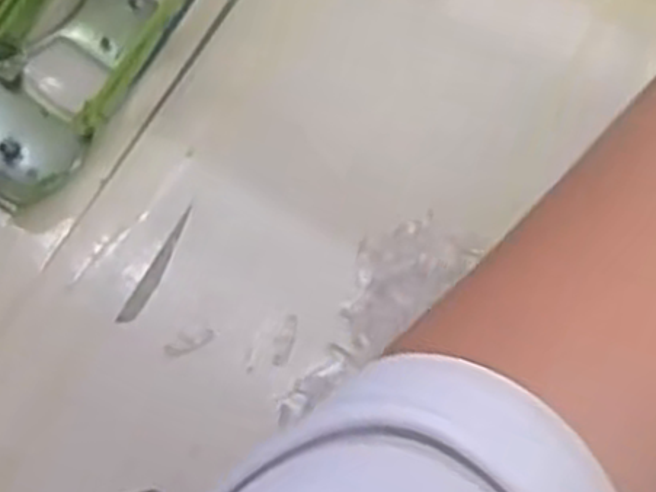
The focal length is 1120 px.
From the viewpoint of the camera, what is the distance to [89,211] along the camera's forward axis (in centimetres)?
40.8

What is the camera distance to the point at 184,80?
0.42 m

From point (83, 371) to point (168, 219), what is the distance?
64 millimetres

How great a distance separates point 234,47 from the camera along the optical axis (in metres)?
0.43

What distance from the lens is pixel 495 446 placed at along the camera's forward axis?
226mm

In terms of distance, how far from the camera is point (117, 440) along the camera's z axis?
14.91 inches

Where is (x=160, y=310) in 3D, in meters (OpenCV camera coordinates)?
(-0.061, 0.023, 0.397)

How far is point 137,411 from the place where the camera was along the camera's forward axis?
382mm

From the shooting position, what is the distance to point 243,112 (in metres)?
0.42

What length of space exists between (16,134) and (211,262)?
9.0cm

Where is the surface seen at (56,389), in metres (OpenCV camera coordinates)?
(-0.096, 0.050, 0.386)

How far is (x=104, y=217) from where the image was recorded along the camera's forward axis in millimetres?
407

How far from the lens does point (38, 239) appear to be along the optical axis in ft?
1.33

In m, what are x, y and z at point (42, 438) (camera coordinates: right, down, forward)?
(-0.099, 0.067, 0.380)
